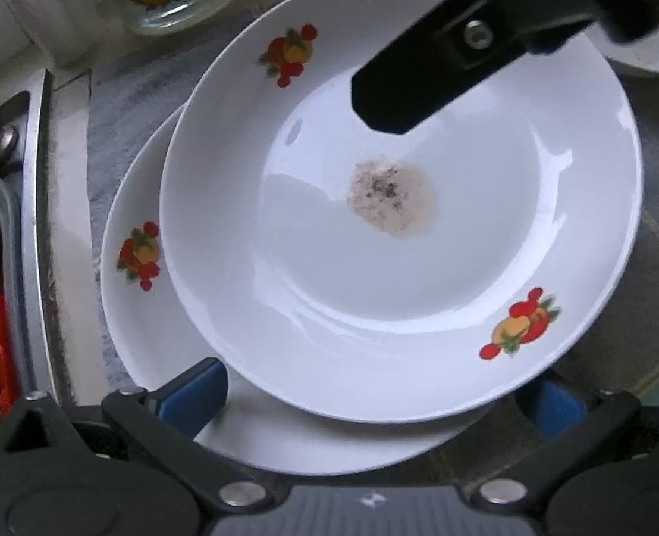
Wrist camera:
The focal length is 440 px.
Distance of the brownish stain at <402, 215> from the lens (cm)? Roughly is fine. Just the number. 16
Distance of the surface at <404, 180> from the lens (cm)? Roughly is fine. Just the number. 17
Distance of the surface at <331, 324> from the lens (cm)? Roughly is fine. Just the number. 15
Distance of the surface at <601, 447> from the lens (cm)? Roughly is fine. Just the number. 7
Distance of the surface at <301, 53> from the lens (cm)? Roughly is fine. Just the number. 17
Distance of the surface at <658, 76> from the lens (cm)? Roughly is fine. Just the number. 20
